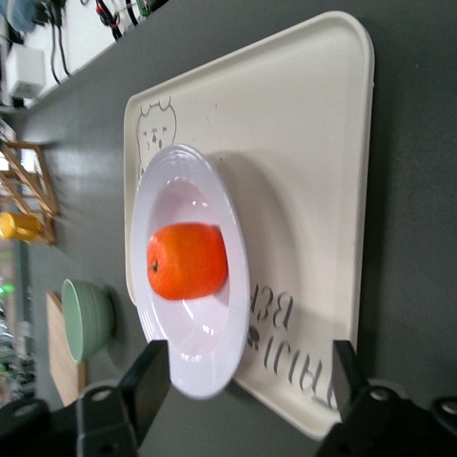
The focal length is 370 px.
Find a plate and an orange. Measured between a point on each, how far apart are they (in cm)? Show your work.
Plate: pixel (208, 371), depth ≈ 30.4 cm
Orange: pixel (187, 262), depth ≈ 29.0 cm
Difference across the image ≈ 9.3 cm
Depth difference = 30.4 − 29.0 = 1.4 cm
Total distance = √(difference across the image² + depth difference²) = √(9.3² + 1.4²) = 9.4 cm
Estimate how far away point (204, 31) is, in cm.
34.7
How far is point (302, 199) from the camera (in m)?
0.25
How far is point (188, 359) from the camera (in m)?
0.34
